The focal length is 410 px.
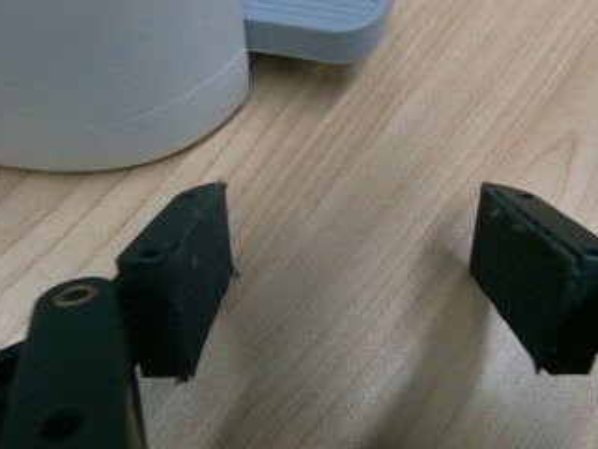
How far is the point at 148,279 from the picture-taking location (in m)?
0.07

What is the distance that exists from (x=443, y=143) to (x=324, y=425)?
0.09 m

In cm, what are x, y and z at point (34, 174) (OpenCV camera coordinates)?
(-7.5, -1.4, 11.9)

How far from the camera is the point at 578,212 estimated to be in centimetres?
11.0

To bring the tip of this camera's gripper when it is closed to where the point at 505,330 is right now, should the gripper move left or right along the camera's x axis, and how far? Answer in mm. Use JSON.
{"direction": "right", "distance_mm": 33}

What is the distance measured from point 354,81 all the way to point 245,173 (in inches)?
1.92

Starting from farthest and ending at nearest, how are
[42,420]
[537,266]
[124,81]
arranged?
[124,81], [537,266], [42,420]

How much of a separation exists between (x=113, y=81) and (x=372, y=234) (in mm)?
72

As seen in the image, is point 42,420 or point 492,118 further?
point 492,118

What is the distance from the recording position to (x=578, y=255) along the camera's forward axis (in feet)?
0.20

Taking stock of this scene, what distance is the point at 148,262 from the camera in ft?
0.22

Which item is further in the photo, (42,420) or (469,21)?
(469,21)

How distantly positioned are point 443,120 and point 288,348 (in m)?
0.08

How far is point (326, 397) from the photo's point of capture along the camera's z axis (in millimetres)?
91

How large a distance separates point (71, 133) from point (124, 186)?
0.067ft

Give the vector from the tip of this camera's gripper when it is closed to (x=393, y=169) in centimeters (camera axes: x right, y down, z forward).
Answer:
(1.0, -2.3, 0.6)

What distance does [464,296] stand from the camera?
3.94 inches

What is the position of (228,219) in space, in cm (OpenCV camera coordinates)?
(-1.8, -0.1, 10.6)

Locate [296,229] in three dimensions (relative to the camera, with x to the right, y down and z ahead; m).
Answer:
(-0.001, 0.001, 0.110)

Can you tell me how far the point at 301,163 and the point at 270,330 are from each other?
0.159 ft

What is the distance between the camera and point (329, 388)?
0.302 ft

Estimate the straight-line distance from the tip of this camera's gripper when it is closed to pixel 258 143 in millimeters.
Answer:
44

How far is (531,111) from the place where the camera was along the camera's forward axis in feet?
0.41

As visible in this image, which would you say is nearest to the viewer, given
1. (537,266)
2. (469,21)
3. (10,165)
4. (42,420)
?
(42,420)

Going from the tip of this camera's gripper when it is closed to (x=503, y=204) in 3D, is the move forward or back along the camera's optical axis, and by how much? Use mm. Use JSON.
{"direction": "back", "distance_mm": 32}

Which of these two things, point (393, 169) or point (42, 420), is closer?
point (42, 420)

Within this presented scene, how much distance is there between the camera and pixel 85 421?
48 millimetres
